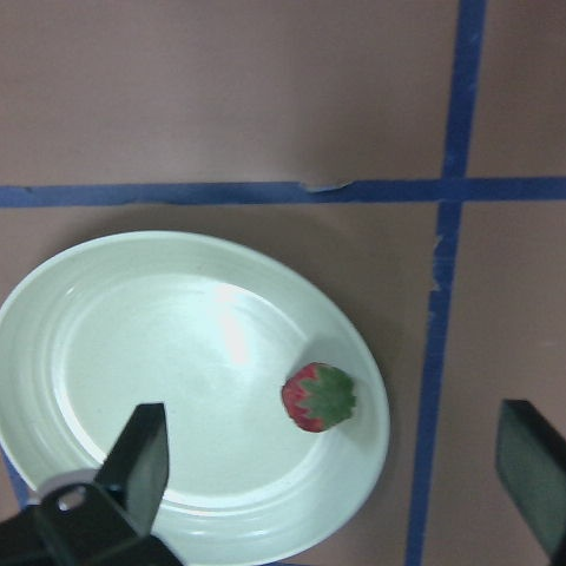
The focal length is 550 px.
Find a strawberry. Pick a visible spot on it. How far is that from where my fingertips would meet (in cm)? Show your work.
Where the fingertips would meet: pixel (330, 414), depth ≈ 15.9 cm
Strawberry: pixel (317, 395), depth ≈ 25.3 cm
Ahead = object depth − fingertip depth = 25.3 − 15.9 = 9.4 cm
Right of the fingertips ≈ 0.1 cm
Down from the fingertips ≈ 1.4 cm
Distance = √(ahead² + right² + down²) = √(9.4² + 0.1² + 1.4²) = 9.5 cm
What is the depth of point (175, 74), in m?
0.221
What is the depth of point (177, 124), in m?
0.229
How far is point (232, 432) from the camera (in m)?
0.289
